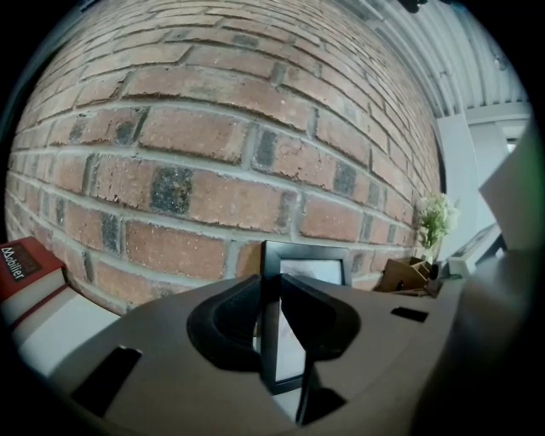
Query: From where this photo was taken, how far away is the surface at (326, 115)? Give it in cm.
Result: 13.6 cm
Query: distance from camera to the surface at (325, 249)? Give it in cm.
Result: 12.8 cm
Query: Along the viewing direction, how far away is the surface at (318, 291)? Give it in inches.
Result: 2.7 in
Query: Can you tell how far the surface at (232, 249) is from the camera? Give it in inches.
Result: 4.6 in
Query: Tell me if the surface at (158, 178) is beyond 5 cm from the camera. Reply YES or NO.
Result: YES
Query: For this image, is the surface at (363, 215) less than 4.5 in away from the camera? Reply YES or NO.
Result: NO
